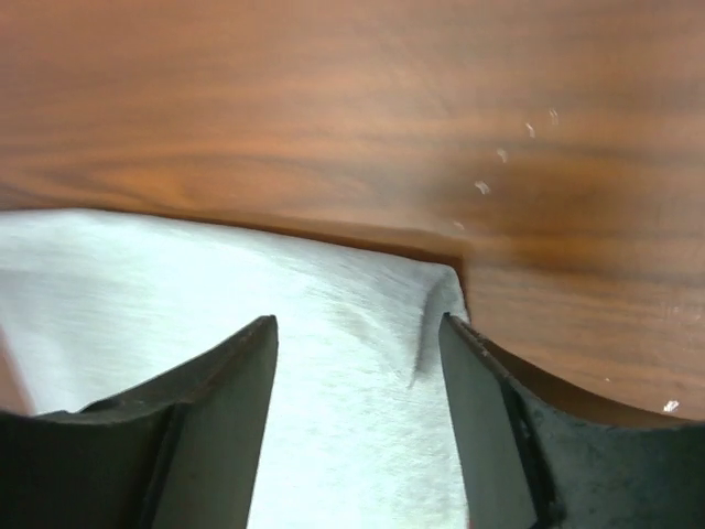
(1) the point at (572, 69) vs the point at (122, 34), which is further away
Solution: The point at (122, 34)
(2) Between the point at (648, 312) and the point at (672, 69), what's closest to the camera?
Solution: The point at (672, 69)
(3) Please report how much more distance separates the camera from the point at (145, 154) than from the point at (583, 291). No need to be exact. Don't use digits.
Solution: Nine centimetres
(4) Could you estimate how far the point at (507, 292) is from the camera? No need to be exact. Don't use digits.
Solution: Eighteen centimetres
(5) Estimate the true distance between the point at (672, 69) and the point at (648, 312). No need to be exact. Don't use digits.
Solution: Eight centimetres
